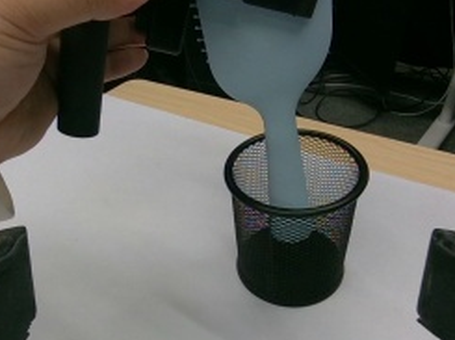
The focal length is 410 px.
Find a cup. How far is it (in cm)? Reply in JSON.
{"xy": [296, 223], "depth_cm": 23.7}
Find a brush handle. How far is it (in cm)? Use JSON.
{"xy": [283, 140], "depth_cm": 25.1}
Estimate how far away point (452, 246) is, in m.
0.075
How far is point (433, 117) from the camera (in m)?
1.595
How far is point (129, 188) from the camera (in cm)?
42.7
